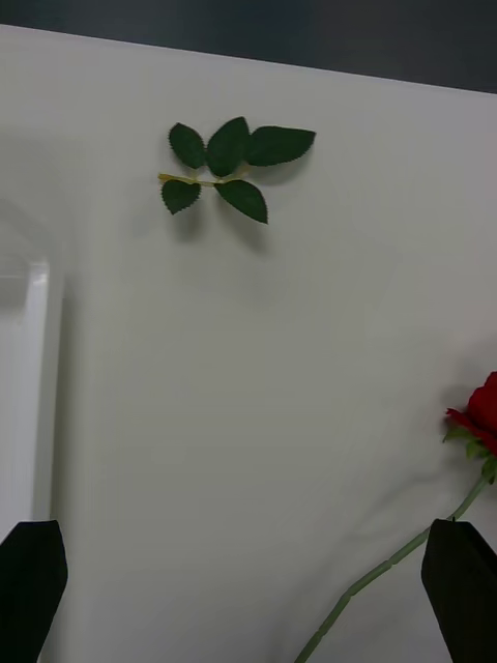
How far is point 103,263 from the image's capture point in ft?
0.99

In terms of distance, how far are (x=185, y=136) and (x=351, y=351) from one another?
218 mm

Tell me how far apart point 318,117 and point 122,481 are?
13.38 inches

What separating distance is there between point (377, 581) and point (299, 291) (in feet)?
0.74

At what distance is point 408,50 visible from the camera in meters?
1.38

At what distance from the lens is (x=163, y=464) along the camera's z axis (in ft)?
0.93

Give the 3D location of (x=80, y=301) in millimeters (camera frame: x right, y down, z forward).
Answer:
(-120, -22, 293)

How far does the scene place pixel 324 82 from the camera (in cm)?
36.8

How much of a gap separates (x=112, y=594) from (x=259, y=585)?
99mm

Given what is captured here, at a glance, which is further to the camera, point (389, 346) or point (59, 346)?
point (389, 346)

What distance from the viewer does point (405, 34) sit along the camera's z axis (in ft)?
4.55

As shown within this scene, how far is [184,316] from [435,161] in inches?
10.88

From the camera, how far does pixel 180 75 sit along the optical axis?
34.2 cm

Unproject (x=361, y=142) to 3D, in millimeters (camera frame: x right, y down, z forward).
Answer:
(104, -171, 364)

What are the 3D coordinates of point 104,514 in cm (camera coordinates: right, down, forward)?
(-9.6, 12.3, 27.2)

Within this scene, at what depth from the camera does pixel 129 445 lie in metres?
0.28

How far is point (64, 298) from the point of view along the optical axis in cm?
29.1

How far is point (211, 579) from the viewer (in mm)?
277

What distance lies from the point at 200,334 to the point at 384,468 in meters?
0.18

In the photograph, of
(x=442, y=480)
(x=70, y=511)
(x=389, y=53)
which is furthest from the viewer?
(x=389, y=53)

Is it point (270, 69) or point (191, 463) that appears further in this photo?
point (270, 69)

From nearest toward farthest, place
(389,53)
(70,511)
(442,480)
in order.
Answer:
(70,511) → (442,480) → (389,53)

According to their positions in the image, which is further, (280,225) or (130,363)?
(280,225)
